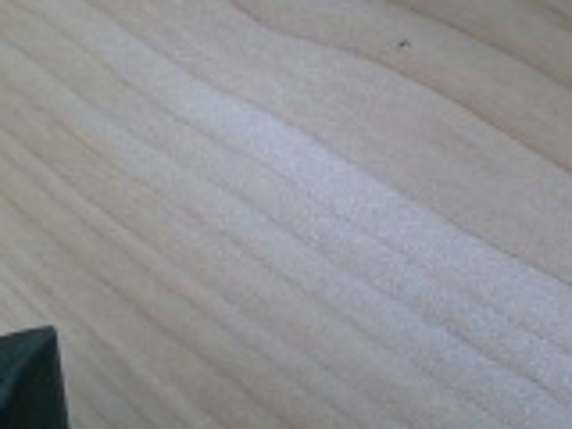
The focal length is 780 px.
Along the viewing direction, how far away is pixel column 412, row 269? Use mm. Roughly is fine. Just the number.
127

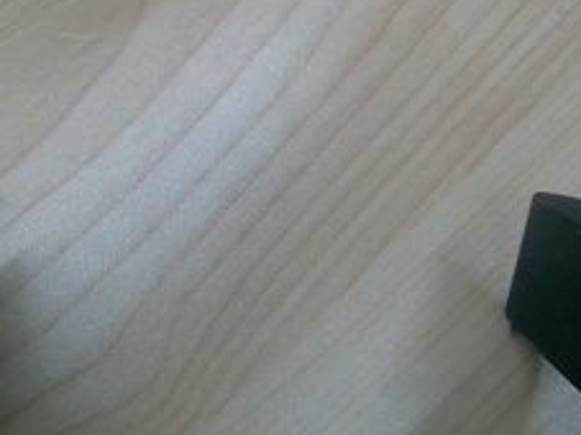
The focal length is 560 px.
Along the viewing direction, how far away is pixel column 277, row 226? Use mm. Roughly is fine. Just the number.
138

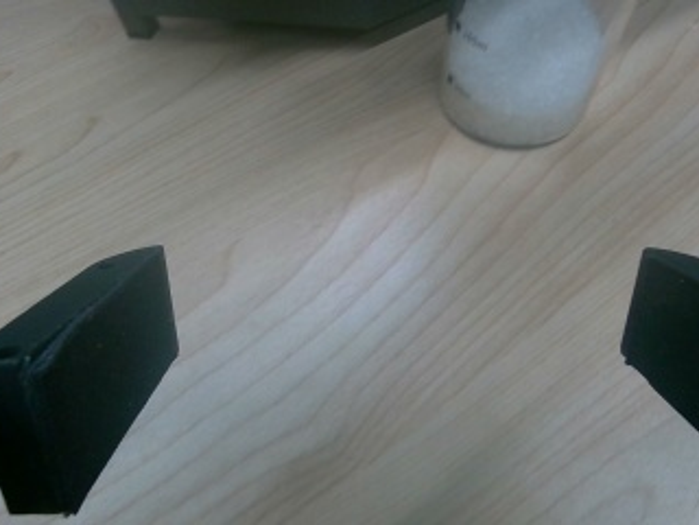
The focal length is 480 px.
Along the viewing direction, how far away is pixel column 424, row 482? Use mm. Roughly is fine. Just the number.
204

